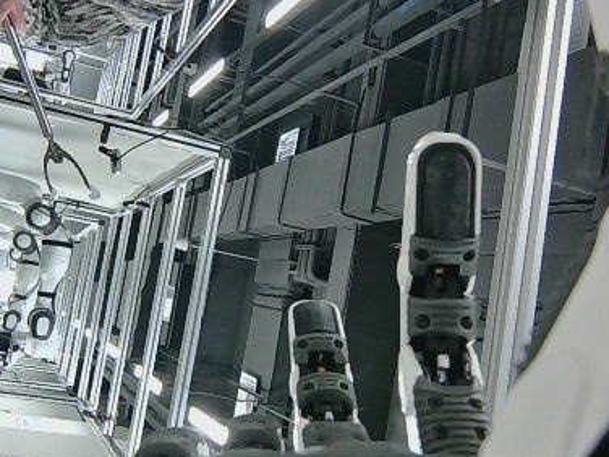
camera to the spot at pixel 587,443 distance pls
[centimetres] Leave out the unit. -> 10.1
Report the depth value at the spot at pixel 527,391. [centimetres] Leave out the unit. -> 11.2
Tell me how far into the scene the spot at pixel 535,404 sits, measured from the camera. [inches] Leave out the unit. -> 4.3
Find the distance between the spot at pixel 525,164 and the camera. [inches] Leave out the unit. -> 29.5
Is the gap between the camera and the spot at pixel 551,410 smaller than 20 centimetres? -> Yep.
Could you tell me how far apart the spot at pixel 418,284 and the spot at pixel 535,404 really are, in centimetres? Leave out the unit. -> 9.4
